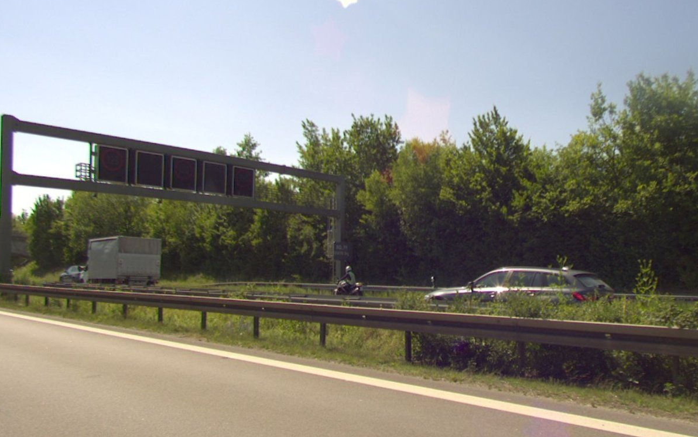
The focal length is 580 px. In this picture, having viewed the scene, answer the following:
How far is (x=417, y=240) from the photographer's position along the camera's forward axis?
3781 cm

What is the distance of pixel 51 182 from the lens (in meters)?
30.4

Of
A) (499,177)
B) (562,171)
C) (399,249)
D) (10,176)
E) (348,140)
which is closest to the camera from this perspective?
(10,176)

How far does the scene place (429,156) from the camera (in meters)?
39.3

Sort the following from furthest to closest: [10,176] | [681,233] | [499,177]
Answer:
[499,177] → [10,176] → [681,233]

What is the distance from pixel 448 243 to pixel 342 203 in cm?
981

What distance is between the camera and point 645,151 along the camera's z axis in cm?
2882

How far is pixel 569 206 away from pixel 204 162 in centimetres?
2098

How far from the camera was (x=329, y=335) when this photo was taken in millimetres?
11387

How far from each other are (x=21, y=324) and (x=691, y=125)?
29.0m

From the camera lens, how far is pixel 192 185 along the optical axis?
35.2 m

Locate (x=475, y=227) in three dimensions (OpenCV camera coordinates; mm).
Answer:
(7750, 532, 35198)

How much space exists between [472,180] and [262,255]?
74.9 feet

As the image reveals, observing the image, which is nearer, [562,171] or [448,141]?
[562,171]

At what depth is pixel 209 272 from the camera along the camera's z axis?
5990cm

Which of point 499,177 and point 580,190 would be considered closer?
point 580,190

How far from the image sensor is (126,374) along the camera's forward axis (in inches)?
1261

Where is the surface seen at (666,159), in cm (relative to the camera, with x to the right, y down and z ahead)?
(1620, -296, 2837)

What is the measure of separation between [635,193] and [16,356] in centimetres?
2640

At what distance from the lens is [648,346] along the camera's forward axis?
239 inches

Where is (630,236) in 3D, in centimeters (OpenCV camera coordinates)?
(1404, 82, 2770)

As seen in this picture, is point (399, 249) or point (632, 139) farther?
point (399, 249)

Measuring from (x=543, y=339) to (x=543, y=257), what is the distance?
1025 inches
